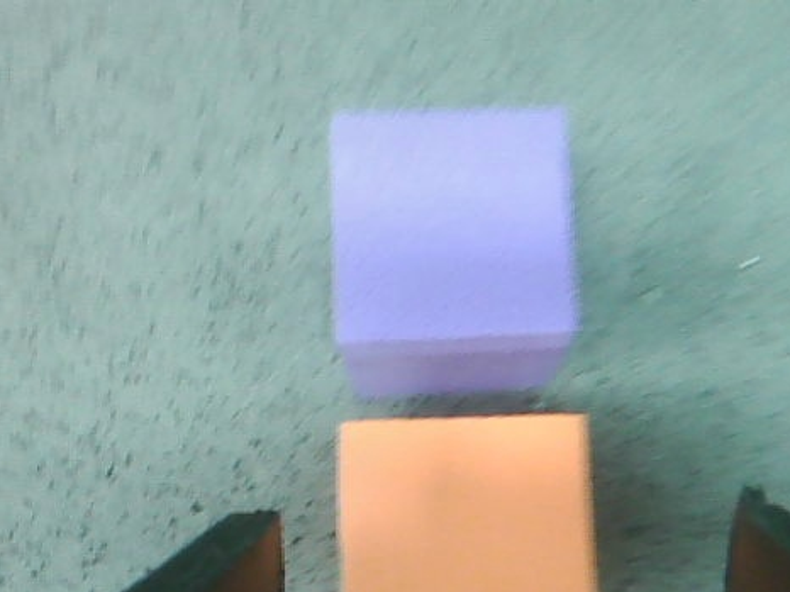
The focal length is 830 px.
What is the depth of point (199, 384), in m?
0.259
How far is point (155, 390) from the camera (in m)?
0.257
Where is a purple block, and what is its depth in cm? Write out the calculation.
Location: (455, 289)
Opposite edges: (334, 255), (573, 249)
Size in the image = sqrt((573 - 334)^2 + (255 - 249)^2) = 239 px
Actual size ≈ 6.1 cm
Distance = focal length * actual size / size in the image = 830 * 6.1 / 239 = 21.2 cm
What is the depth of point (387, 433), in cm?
19.8
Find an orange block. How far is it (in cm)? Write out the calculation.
Location: (465, 513)
Opposite edges: (342, 556), (591, 549)
Size in the image = sqrt((591 - 342)^2 + (556 - 549)^2) = 249 px
Actual size ≈ 5.8 cm
Distance = focal length * actual size / size in the image = 830 * 5.8 / 249 = 19.3 cm
